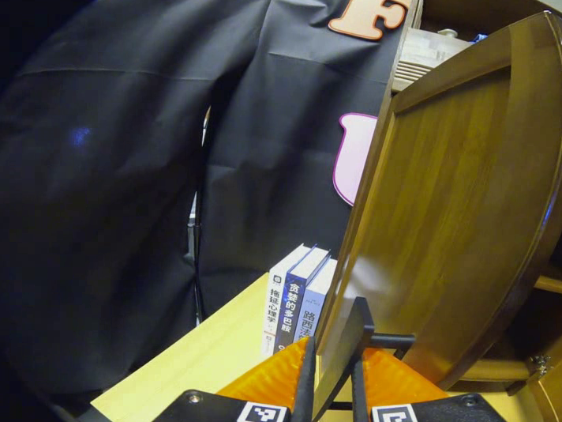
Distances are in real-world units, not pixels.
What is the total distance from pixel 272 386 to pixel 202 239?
636 millimetres

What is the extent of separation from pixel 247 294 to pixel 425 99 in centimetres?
69.4

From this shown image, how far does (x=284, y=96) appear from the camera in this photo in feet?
1.98

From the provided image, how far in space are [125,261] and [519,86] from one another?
66.8 centimetres

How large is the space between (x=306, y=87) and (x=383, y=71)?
0.22 metres

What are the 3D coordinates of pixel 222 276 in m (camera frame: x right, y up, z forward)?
(-0.188, -0.224, 0.743)

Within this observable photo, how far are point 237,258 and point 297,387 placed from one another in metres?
0.68

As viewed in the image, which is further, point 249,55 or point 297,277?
point 249,55

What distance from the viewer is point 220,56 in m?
0.47

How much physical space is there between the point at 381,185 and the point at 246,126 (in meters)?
0.44

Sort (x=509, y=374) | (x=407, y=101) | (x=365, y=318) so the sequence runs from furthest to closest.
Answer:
(x=509, y=374) > (x=407, y=101) > (x=365, y=318)

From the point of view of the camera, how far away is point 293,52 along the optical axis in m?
0.57

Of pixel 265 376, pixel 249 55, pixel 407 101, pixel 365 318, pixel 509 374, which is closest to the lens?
pixel 265 376

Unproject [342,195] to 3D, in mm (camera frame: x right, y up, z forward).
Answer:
(164, 48, 666)

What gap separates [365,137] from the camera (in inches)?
23.74

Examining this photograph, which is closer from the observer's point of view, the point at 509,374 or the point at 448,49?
the point at 448,49

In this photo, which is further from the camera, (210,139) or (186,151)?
(210,139)

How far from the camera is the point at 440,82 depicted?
0.14 meters

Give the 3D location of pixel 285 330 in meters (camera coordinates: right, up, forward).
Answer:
(-0.002, -0.252, 0.425)

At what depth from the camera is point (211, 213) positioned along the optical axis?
2.155ft

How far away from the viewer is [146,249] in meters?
0.55

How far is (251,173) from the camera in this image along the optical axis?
0.65m

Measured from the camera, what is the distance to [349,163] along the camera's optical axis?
25.15 inches
